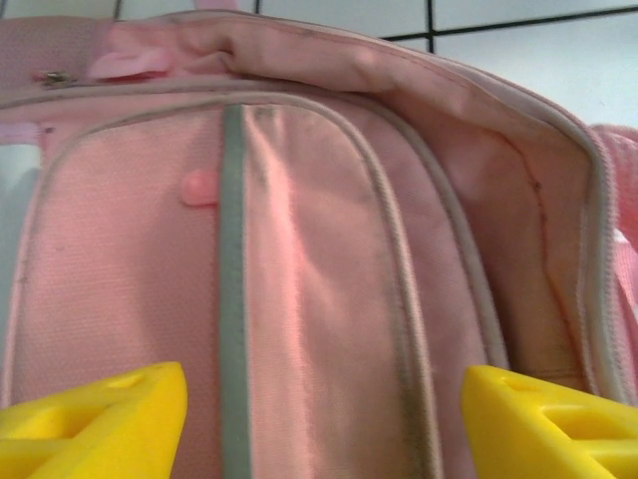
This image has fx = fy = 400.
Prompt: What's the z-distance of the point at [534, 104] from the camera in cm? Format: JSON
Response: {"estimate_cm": 11.5}

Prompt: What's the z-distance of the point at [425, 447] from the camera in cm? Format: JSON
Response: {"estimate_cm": 10.8}

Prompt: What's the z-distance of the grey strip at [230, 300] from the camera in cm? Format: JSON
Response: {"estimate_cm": 12.8}

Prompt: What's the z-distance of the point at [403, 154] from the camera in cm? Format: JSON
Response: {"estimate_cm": 14.9}

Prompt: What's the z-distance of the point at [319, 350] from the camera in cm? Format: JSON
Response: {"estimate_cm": 12.0}

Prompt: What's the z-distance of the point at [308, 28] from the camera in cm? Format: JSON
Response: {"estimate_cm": 15.5}

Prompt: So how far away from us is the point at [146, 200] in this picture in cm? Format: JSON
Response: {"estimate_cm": 15.3}

